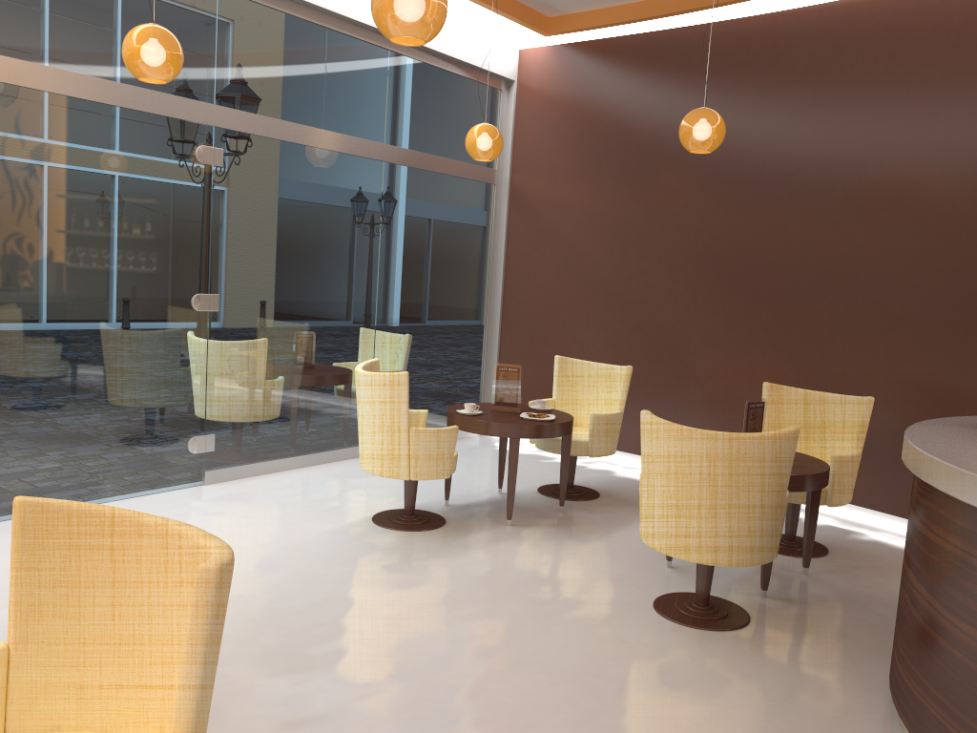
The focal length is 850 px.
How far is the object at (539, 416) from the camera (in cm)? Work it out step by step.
Endpoints: (520, 414), (555, 417)
Actual size ≈ 23.9 cm
Apparent size = √((555 - 520)² + (417 - 414)²) = 35 px
Distance = focal length · actual size / apparent size = 850 · 23.9 / 35 = 580.4 cm
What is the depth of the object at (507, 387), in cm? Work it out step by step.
Endpoints: (508, 363), (507, 411)
Actual size ≈ 33.1 cm
Apparent size = √((508 - 507)² + (411 - 363)²) = 48 px
Distance = focal length · actual size / apparent size = 850 · 33.1 / 48 = 586.1 cm
